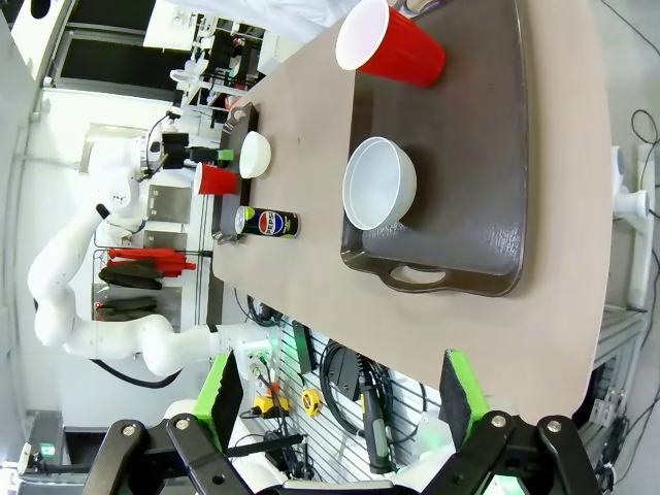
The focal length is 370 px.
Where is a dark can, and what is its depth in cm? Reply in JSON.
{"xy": [253, 221], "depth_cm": 66.4}
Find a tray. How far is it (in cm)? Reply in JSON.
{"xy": [461, 128], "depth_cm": 39.0}
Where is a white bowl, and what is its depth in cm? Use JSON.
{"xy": [378, 191], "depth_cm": 48.4}
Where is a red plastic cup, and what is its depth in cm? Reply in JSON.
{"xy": [378, 41], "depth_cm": 34.0}
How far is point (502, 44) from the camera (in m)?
0.34
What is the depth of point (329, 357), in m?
0.84
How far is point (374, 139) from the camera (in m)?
0.44
